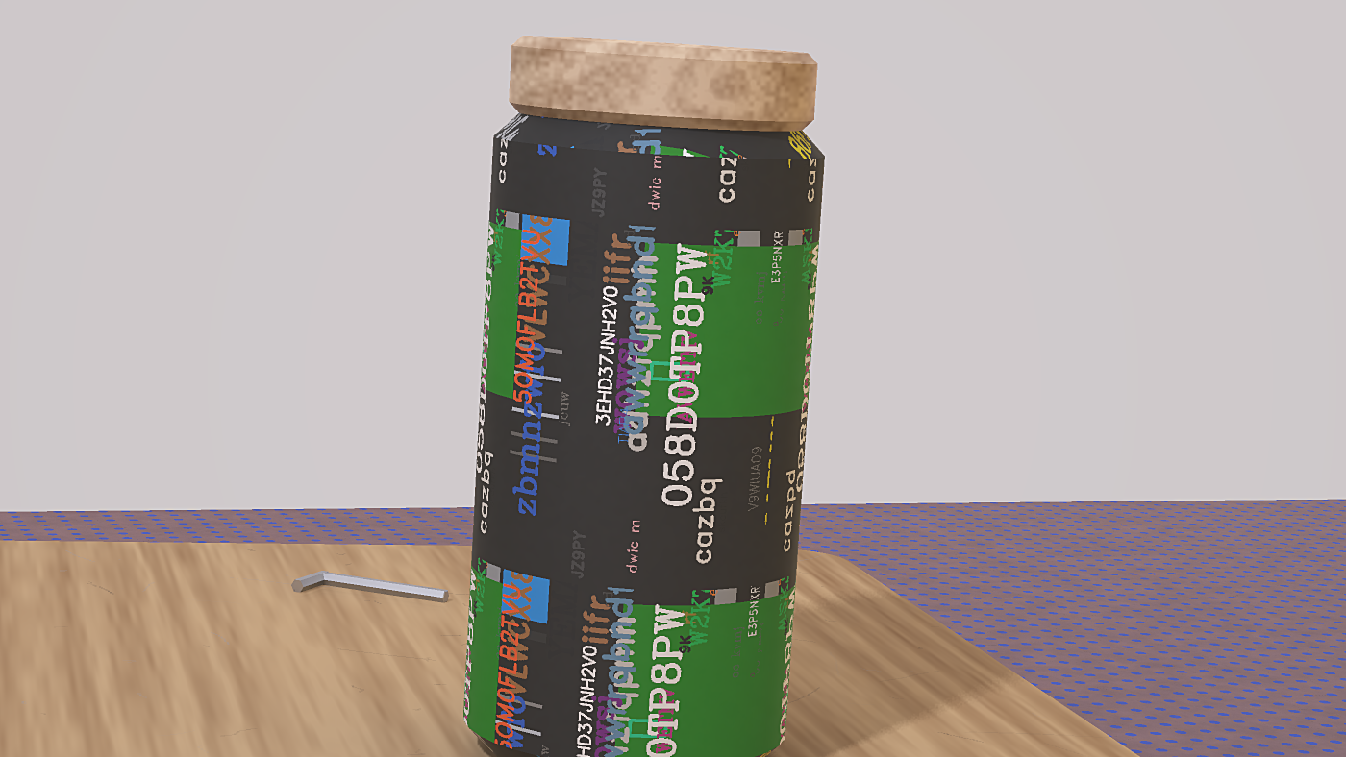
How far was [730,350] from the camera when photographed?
0.519 m

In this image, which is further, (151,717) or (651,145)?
(151,717)

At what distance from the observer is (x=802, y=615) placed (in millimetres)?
698

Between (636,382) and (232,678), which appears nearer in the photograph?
(636,382)

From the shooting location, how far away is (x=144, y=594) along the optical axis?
2.218 feet

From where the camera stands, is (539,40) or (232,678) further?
(232,678)

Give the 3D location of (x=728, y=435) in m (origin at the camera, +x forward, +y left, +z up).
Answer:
(0.522, -0.011, -0.011)

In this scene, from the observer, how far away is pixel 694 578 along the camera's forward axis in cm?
52.3

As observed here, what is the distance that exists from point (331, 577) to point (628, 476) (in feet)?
0.650

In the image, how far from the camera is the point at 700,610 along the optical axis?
52.5 centimetres

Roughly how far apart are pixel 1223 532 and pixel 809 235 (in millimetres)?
5019

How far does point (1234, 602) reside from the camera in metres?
4.745

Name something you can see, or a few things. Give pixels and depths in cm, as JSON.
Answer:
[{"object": "jar", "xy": [643, 401], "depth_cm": 51.6}]

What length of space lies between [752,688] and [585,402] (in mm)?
67

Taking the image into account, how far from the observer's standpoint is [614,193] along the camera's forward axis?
0.512 metres

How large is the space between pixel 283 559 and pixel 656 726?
0.742ft

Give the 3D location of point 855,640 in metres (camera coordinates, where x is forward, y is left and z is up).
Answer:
(0.673, -0.045, -0.064)

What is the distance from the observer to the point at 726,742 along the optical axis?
1.745 feet
